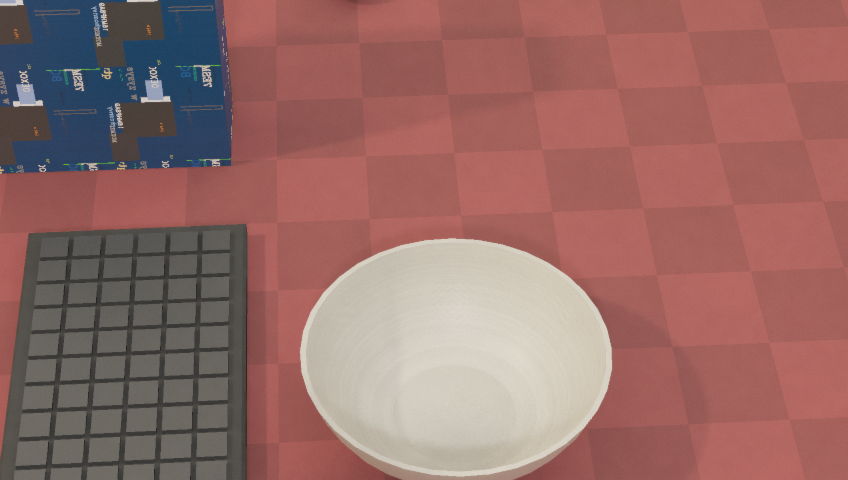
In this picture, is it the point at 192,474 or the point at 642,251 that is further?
the point at 642,251

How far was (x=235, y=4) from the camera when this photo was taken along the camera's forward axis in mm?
1230

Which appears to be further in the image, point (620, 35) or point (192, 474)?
point (620, 35)

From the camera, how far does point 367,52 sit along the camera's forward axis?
1.195 metres

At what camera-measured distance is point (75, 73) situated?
1.054m

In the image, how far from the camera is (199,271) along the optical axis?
3.389ft

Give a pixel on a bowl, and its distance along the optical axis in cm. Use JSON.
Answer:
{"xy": [456, 360], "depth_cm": 99.9}

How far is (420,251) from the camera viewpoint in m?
0.992

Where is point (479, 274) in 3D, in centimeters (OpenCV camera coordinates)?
(3.1, 2.0, 99.9)

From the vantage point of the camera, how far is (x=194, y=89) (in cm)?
106.8

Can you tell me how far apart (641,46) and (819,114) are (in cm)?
13.0

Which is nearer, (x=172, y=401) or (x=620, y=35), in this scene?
(x=172, y=401)

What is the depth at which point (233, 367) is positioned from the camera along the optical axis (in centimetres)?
98.2

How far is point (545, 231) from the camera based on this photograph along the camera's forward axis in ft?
3.536

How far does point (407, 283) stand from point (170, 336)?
137 millimetres

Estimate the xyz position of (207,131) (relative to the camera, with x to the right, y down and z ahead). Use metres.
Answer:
(-0.134, -0.067, 1.093)

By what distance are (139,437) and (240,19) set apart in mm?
377

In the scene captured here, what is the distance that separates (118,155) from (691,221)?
1.174 feet
